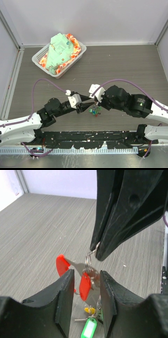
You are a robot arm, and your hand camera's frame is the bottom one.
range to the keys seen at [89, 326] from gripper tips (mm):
185
